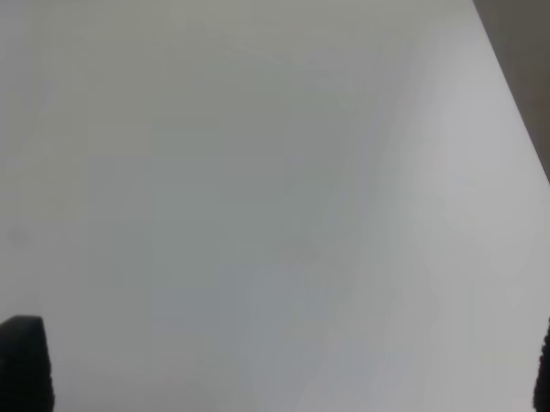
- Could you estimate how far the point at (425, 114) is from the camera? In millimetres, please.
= 504
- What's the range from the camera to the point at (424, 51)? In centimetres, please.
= 56
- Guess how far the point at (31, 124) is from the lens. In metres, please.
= 0.50
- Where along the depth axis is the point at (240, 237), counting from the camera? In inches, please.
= 17
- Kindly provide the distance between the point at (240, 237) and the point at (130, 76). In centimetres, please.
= 20
